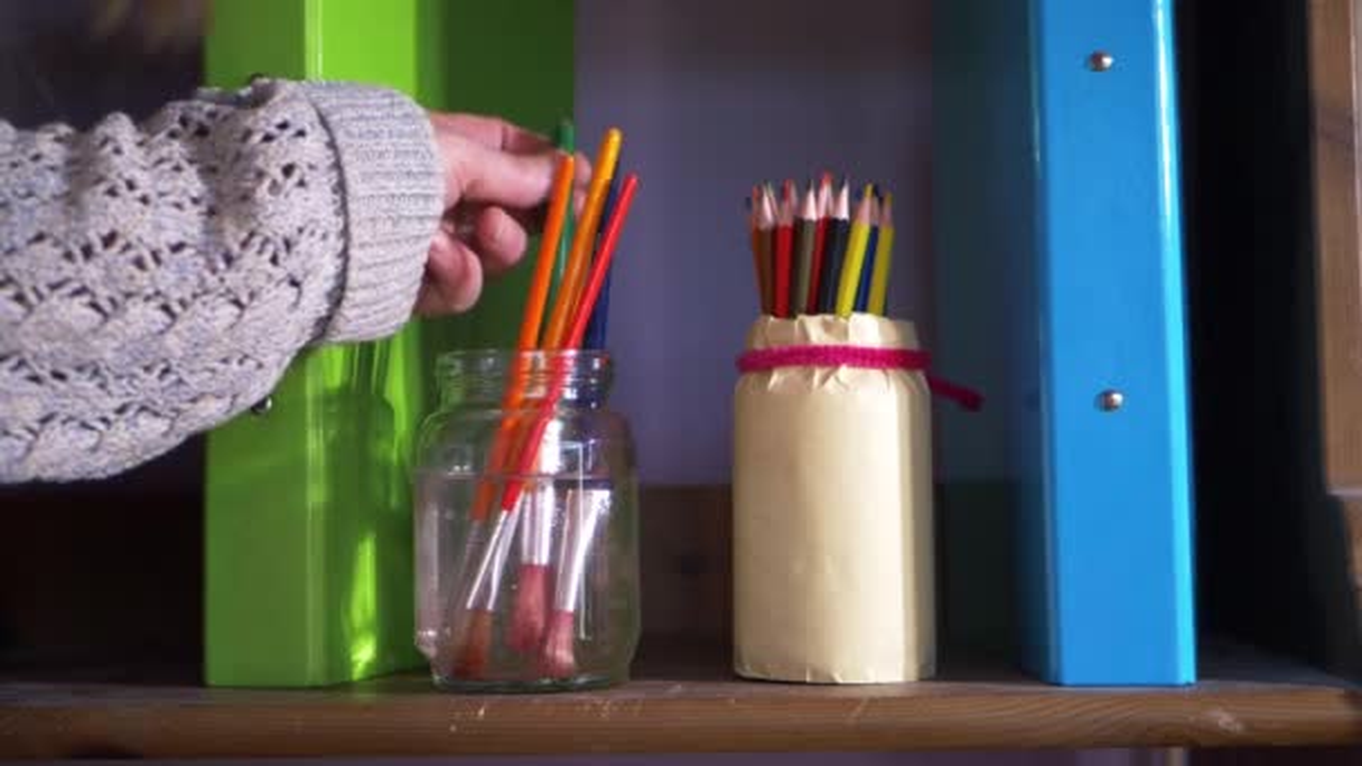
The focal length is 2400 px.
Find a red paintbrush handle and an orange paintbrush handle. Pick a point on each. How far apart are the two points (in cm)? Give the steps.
Red paintbrush handle: at (570, 343), depth ≈ 90.8 cm
Orange paintbrush handle: at (525, 334), depth ≈ 90.2 cm
Offset across the image ≈ 1.7 cm
Depth offset = 90.8 − 90.2 = 0.6 cm
Distance = √(offset across the image² + depth offset²) = √(1.7² + 0.6²) = 1.8 cm
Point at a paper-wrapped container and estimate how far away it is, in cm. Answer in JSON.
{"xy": [832, 507], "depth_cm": 88.0}
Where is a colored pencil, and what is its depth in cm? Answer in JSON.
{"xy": [818, 240], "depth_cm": 90.3}
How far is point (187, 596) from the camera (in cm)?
105.3
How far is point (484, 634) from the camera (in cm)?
88.3
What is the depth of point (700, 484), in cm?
112.0
